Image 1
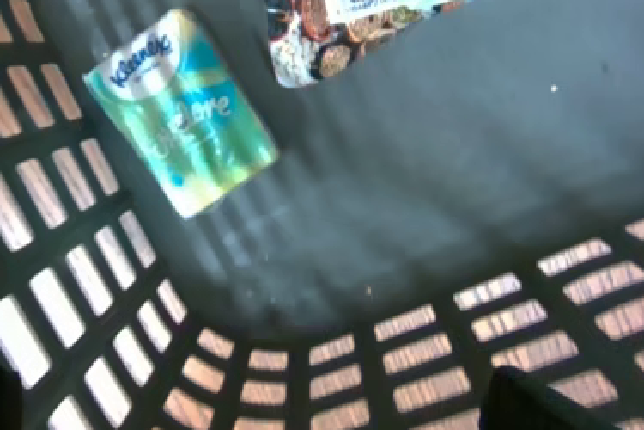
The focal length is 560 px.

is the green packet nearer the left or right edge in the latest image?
left
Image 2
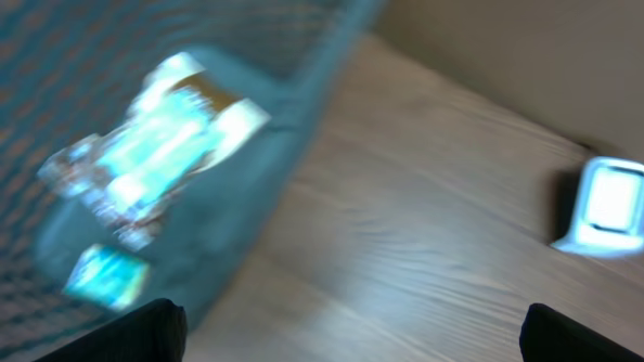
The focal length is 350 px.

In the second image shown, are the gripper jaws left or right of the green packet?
right
